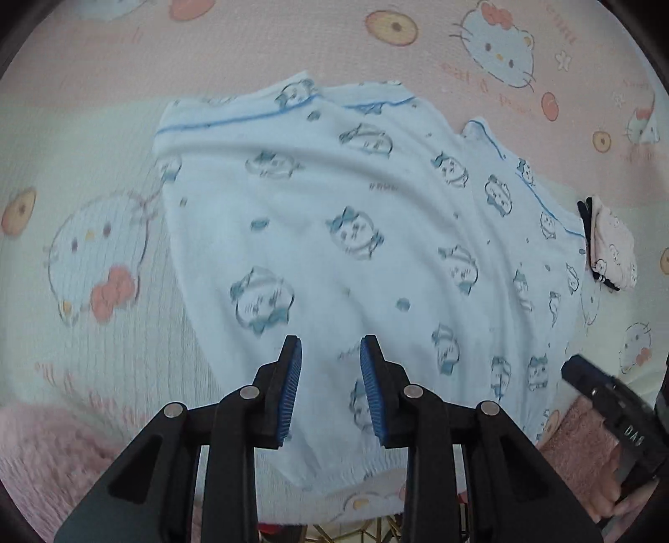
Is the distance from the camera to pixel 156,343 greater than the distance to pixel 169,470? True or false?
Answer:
true
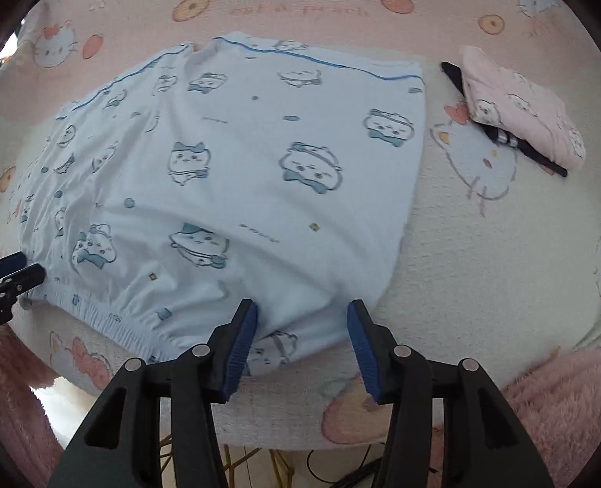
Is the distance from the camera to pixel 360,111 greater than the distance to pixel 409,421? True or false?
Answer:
true
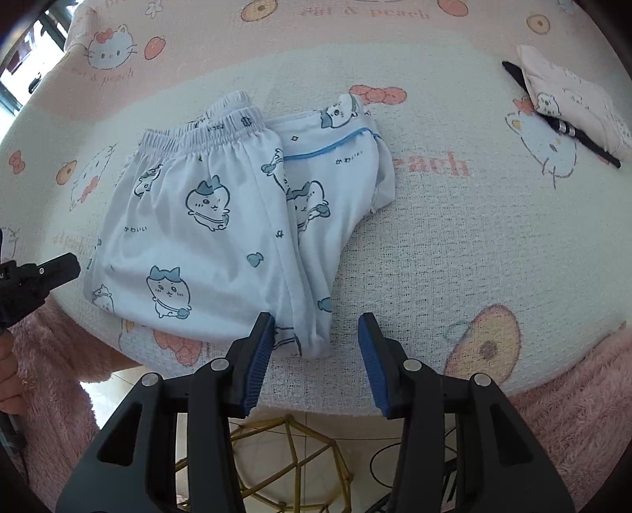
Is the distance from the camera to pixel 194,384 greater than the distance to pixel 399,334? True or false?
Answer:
false
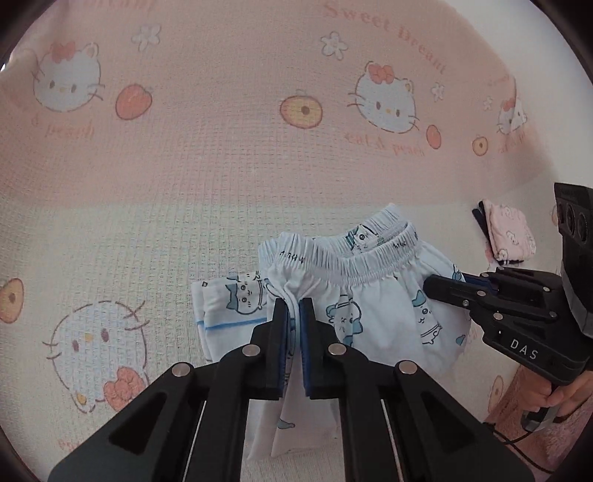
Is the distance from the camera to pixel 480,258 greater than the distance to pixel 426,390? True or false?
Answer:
true
